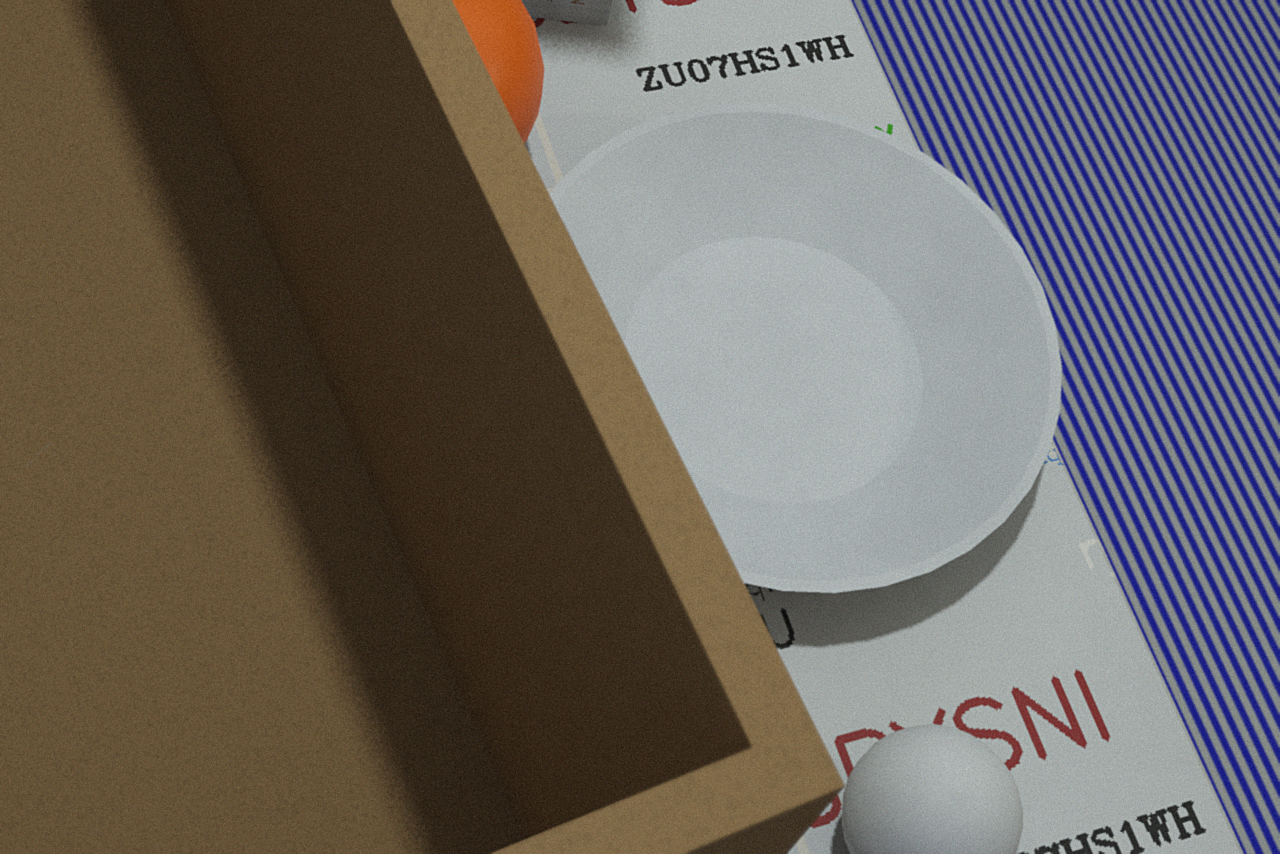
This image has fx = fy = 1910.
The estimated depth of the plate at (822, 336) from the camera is 50 centimeters.
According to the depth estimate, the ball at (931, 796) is 41 centimeters from the camera.
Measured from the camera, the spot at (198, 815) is 42 centimeters away.
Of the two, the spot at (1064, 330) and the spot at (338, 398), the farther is the spot at (1064, 330).
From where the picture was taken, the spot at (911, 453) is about 48 centimeters away.
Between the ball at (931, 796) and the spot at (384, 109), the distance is 18 centimeters.
